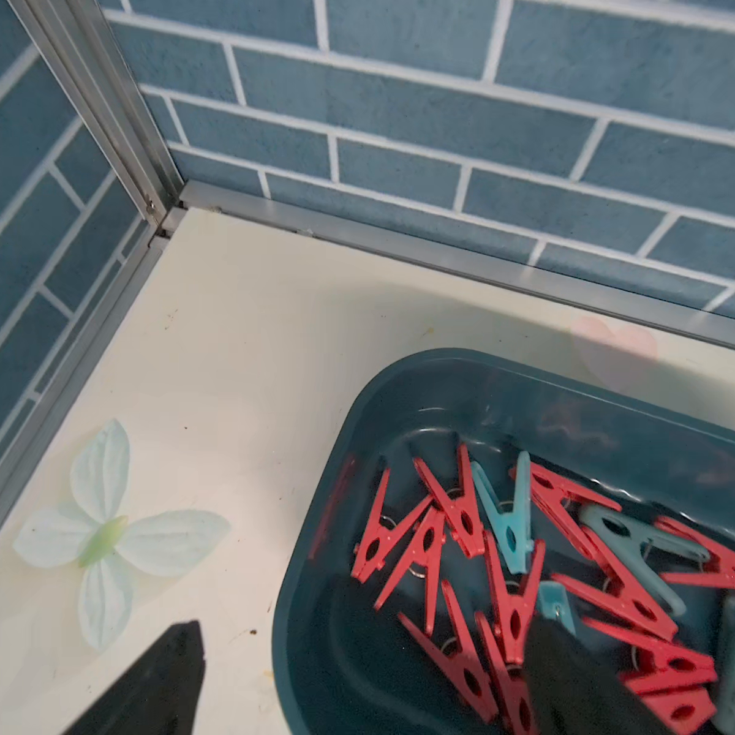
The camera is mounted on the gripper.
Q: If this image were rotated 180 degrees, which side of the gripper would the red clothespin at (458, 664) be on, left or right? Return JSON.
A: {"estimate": "left"}
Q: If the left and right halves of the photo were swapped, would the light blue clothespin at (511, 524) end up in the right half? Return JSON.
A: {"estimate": "no"}
